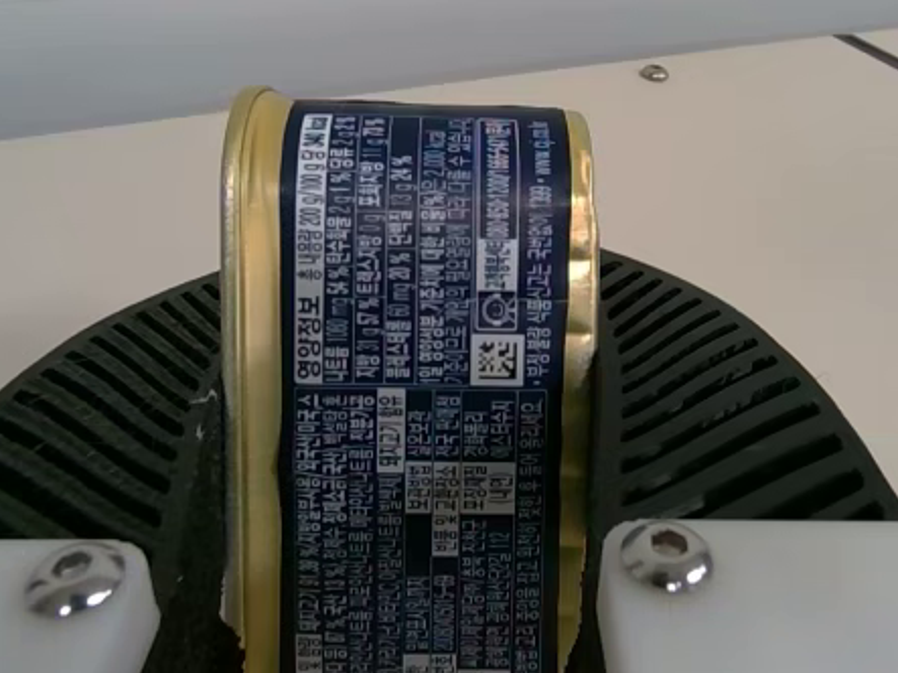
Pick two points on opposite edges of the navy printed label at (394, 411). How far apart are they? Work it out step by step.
Actual size ≈ 3.5 cm
Endpoints: (284, 411), (558, 411)
Size in pixels = 558 - 284 = 274 px
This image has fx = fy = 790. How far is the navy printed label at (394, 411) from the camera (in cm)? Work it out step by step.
Distance from the camera = focal length × actual size / size in pixels = 790 × 3.5 / 274 = 10.1 cm
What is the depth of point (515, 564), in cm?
10.4
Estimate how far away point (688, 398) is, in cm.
9.6
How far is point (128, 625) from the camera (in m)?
0.06
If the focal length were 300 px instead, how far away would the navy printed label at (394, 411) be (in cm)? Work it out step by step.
Distance from the camera = focal length × actual size / size in pixels = 300 × 3.5 / 274 = 3.8 cm
